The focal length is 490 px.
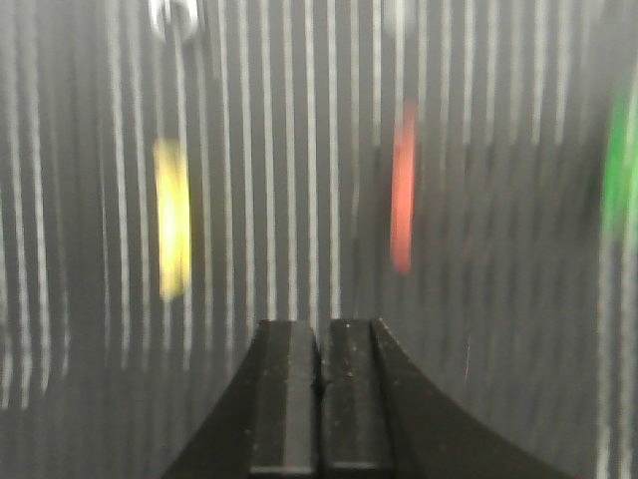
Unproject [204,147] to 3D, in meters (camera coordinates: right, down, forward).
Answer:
(-0.086, -0.059, 0.375)

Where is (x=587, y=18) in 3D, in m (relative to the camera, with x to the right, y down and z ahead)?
(0.193, -0.148, 0.356)

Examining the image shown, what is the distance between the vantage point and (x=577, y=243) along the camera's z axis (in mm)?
356

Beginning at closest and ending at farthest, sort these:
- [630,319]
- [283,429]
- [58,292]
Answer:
1. [283,429]
2. [630,319]
3. [58,292]

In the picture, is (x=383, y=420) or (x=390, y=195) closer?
(x=383, y=420)

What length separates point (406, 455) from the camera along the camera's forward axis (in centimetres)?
6.6

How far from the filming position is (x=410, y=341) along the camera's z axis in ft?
1.199

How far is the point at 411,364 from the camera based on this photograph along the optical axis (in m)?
0.092

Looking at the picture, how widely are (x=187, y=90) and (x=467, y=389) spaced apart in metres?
0.305

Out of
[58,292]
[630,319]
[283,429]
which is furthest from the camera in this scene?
[58,292]

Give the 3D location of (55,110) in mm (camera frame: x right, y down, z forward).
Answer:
(-201, -88, 382)

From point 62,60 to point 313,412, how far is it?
0.392m

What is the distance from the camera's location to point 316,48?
1.212 ft

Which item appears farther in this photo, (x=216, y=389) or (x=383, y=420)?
(x=216, y=389)

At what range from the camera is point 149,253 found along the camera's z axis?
1.241 feet

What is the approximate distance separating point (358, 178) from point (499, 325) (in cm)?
14.9

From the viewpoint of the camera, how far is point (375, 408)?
0.272 ft

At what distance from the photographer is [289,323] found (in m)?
0.108

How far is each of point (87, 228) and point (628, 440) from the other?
0.432m

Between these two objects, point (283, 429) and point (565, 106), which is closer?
point (283, 429)

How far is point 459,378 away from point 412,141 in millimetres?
178

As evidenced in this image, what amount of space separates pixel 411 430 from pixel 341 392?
19mm

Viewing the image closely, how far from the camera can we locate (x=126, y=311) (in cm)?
38.0
